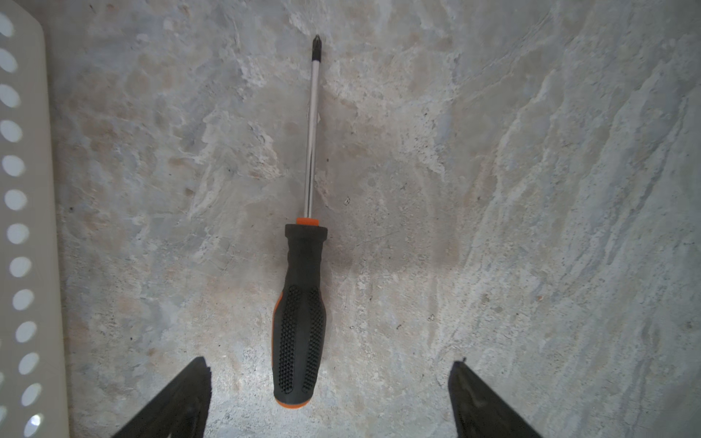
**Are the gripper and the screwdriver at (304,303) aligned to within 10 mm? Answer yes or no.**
no

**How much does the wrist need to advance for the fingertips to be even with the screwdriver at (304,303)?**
39 mm

